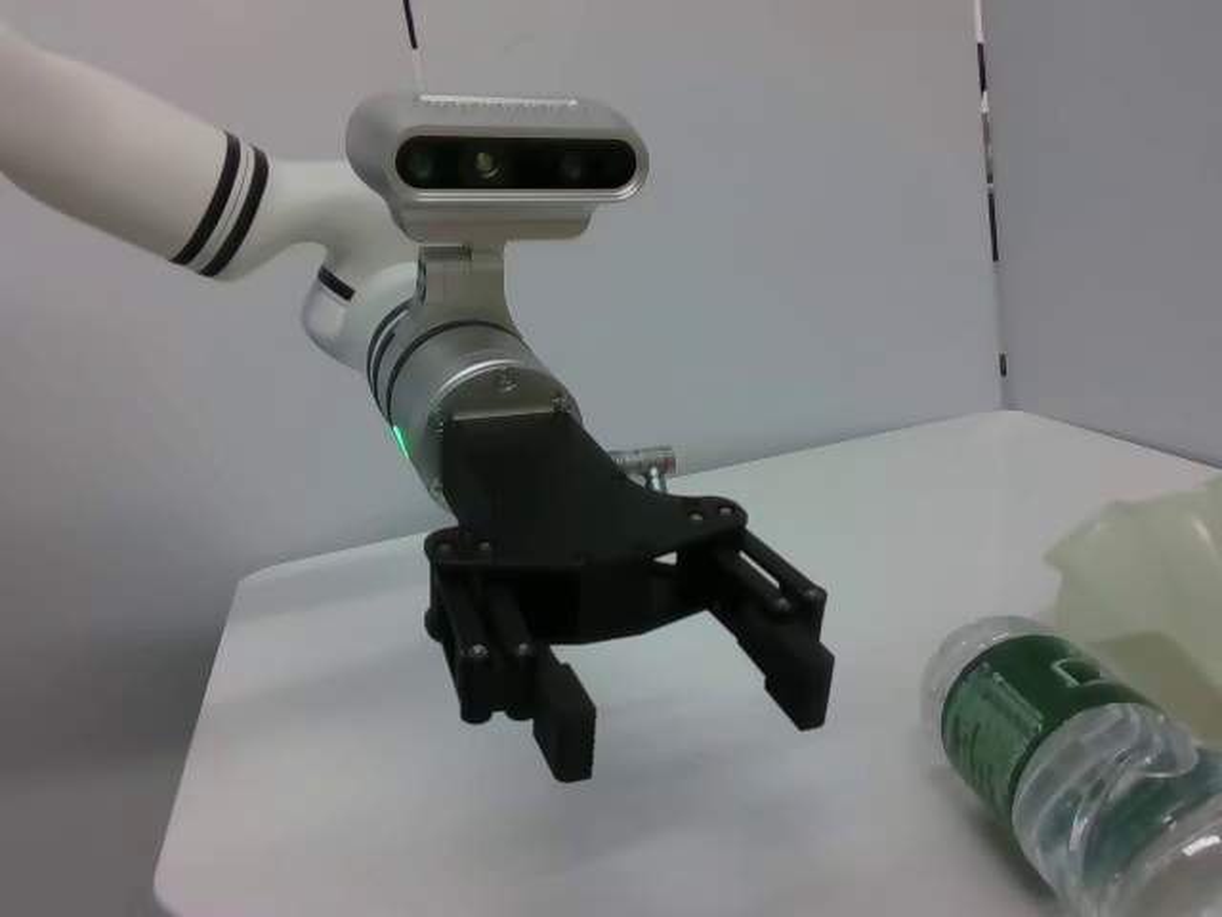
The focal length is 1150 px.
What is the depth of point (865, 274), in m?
0.880
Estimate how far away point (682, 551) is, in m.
0.294
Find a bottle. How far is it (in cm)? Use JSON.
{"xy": [1070, 755], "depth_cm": 32.8}
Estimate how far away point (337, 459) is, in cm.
82.8
